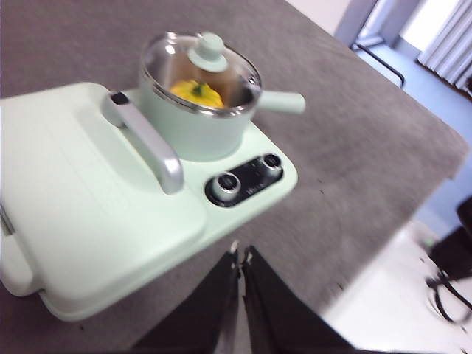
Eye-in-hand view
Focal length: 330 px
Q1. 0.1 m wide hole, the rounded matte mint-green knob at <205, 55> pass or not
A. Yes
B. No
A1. A

